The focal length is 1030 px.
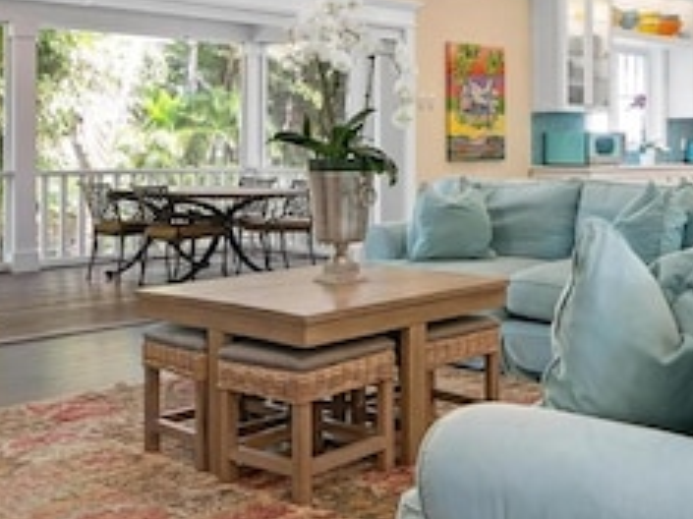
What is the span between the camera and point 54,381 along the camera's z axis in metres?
4.95

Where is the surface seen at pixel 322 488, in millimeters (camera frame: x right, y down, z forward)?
(-49, 675, 3278)

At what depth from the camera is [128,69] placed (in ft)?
35.0

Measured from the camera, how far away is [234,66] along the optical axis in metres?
11.0

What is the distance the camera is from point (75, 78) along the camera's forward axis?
34.4 ft

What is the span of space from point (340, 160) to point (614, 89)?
6535 millimetres

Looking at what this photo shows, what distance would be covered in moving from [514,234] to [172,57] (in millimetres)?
6728

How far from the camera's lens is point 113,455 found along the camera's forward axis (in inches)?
147

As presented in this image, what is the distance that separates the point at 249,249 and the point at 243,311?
22.7 ft

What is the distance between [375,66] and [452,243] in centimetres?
366

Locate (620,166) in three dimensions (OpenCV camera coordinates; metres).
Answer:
(2.46, -0.82, 8.99)

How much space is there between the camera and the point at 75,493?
338 centimetres

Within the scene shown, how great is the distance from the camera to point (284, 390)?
3.13m

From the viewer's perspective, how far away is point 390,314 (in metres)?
3.34

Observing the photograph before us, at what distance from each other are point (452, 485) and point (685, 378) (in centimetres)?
39

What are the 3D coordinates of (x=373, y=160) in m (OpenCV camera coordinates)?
(0.10, -0.34, 3.57)

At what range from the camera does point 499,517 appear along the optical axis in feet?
5.06

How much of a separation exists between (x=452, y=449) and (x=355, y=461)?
1799mm
